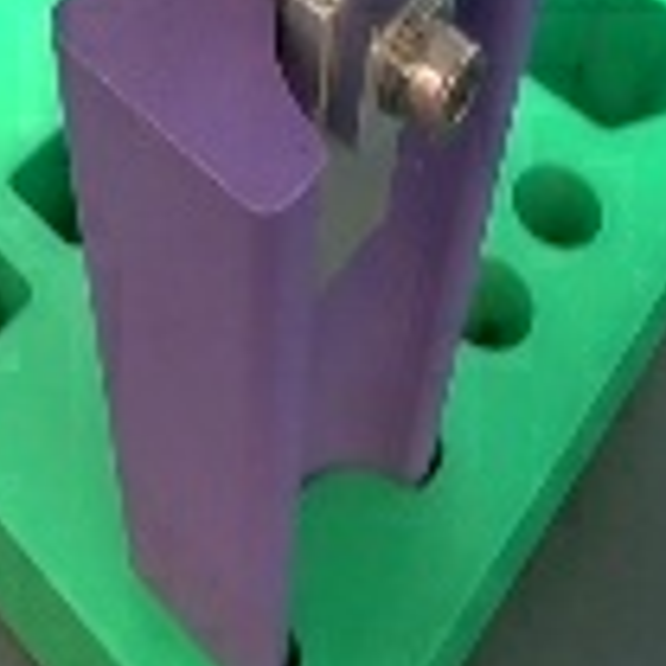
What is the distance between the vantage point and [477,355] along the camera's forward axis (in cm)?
22.8

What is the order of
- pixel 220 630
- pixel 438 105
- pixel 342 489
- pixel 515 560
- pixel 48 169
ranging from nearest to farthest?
pixel 438 105 < pixel 220 630 < pixel 342 489 < pixel 515 560 < pixel 48 169

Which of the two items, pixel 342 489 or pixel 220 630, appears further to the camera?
pixel 342 489

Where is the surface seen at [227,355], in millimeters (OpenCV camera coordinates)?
(-13, 2, 125)

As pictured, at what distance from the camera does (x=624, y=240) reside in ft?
0.82

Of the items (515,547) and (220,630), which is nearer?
(220,630)

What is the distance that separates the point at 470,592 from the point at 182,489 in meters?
0.07

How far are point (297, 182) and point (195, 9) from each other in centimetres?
2.4

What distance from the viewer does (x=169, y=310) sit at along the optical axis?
0.423 feet

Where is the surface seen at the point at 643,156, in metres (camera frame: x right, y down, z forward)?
(0.077, -0.033, 0.263)

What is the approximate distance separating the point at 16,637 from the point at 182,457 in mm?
109

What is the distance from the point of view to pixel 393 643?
0.632 ft

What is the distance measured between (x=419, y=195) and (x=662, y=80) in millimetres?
169

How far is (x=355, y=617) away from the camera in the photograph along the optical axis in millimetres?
194

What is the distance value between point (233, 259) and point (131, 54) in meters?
0.02

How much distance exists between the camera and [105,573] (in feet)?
0.63

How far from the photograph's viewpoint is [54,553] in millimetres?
193

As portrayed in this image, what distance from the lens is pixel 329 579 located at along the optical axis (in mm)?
198

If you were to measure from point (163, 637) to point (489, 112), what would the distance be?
0.309ft

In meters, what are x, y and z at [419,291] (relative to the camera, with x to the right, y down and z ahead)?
(0.014, -0.005, 0.176)

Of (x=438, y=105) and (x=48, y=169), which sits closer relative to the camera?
(x=438, y=105)

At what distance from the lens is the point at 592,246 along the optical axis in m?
0.25

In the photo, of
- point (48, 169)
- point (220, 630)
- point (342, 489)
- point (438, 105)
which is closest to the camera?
point (438, 105)
